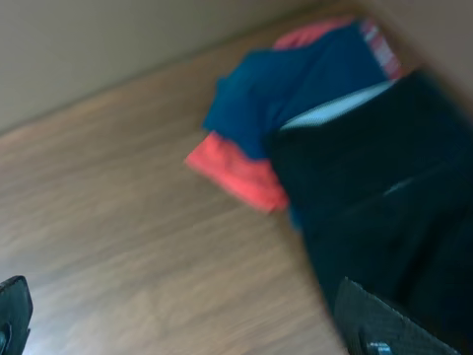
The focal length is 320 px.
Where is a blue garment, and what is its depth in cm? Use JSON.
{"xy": [302, 84], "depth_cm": 37.6}
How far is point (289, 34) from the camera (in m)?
0.476
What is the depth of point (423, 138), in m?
0.333
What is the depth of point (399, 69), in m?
0.429
